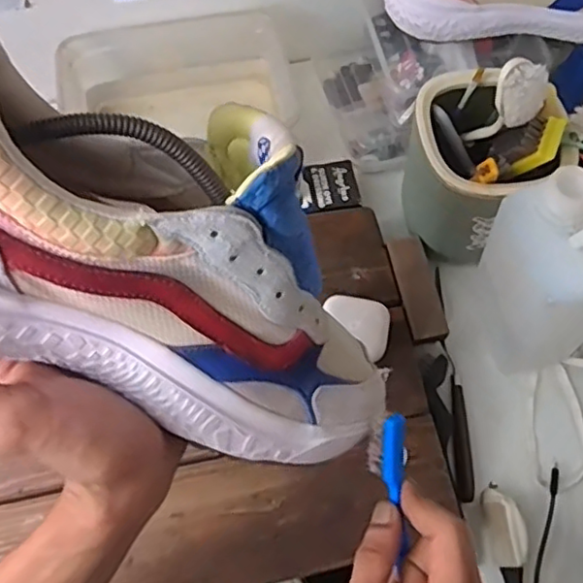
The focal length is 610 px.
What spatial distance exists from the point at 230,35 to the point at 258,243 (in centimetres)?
42.9

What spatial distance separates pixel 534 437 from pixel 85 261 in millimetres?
422

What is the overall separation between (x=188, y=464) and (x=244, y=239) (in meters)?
0.28

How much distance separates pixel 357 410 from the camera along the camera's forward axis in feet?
1.13

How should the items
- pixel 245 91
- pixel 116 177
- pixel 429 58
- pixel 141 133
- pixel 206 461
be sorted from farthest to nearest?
1. pixel 245 91
2. pixel 429 58
3. pixel 206 461
4. pixel 116 177
5. pixel 141 133

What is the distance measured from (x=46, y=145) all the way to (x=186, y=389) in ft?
0.40

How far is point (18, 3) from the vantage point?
1.824 ft

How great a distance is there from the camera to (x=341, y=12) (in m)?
0.62

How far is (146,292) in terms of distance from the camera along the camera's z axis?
0.26 metres

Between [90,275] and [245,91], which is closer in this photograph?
[90,275]

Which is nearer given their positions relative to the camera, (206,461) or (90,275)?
(90,275)

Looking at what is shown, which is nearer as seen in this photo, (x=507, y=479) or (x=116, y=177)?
(x=116, y=177)

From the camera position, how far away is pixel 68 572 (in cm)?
30.9

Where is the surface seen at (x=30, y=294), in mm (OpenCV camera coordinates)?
(-100, 0, 250)

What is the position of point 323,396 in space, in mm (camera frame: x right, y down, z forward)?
(17, 53, 326)

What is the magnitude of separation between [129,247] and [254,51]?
1.469 feet

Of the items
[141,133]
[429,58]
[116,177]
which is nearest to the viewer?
[141,133]

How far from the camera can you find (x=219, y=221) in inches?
9.68

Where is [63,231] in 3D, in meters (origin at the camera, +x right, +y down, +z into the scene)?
(-0.084, -0.023, 0.234)

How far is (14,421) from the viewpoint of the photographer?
0.25m

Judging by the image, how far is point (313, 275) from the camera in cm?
30.7

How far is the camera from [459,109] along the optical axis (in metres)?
0.51

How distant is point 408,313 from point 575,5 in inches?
11.93
